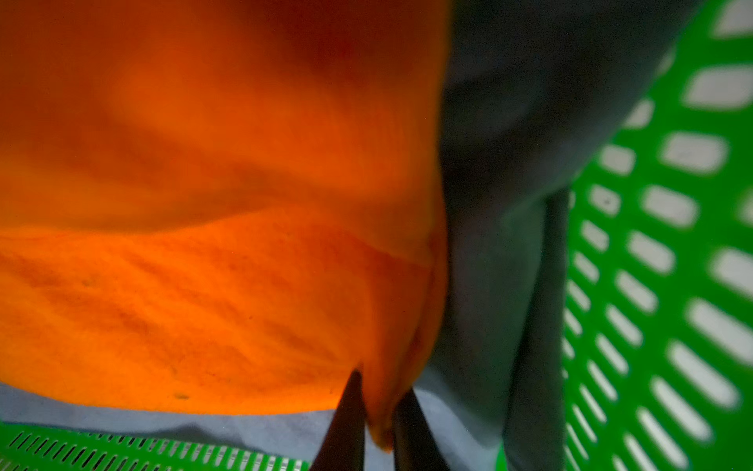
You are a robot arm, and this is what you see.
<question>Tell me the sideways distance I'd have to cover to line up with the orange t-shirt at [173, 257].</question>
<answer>6.6 cm left.</answer>
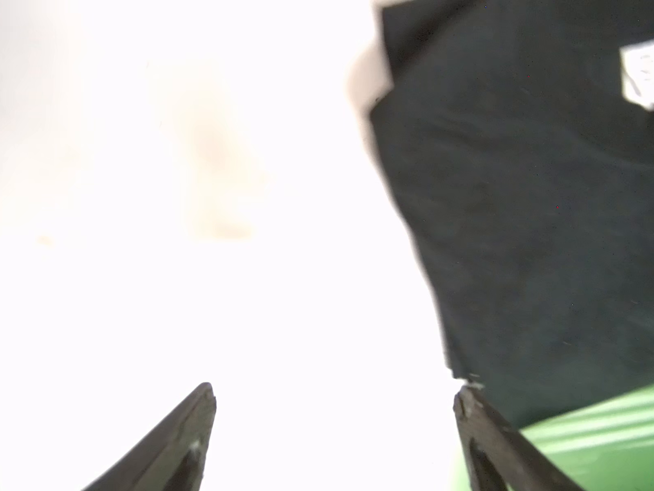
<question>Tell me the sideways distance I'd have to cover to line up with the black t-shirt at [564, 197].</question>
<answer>12.5 cm right.</answer>
